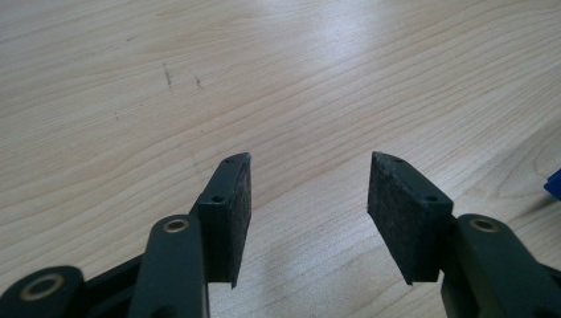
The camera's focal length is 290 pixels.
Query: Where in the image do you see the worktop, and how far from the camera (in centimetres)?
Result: (x=330, y=78), 20.7 cm
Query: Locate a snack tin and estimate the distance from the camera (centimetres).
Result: This image doesn't seem to have a snack tin in it.
